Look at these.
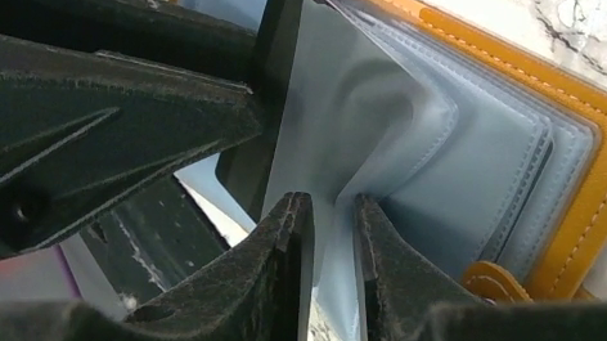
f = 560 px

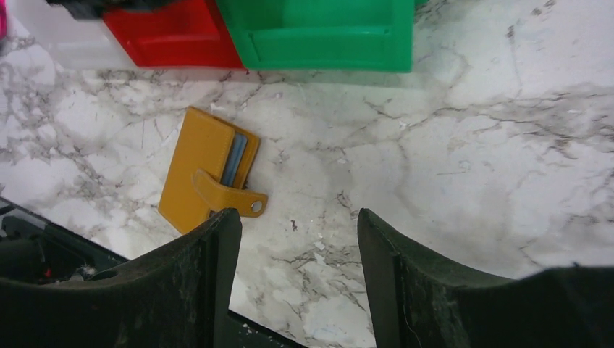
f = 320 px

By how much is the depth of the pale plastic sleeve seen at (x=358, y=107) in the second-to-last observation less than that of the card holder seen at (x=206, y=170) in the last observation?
108 mm
